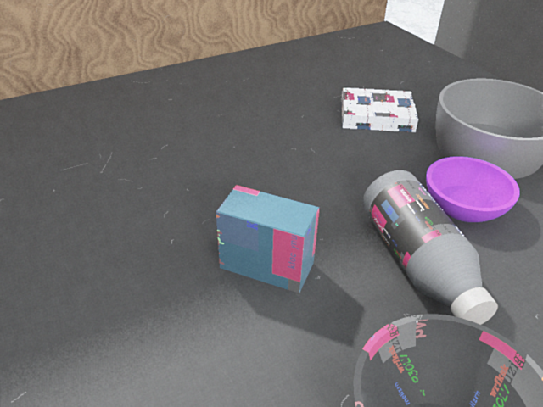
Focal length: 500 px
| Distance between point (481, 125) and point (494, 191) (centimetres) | 15.1 cm |
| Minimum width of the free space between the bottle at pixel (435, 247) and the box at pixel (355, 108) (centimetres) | 15.1 cm |
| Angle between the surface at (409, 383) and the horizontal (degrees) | 55° |
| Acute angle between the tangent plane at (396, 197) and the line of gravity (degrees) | 60° |
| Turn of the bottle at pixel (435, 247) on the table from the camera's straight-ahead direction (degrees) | 17° |
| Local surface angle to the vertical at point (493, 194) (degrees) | 40° |
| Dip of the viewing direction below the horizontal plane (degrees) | 40° |
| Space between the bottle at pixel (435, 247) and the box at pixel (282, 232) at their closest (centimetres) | 6.2 cm |
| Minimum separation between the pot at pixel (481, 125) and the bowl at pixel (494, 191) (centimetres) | 1.1 cm |
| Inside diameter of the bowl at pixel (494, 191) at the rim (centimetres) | 7.7 cm |
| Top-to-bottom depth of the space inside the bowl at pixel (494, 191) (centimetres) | 2.5 cm |
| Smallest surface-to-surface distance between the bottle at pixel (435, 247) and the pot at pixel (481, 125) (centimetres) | 9.6 cm |
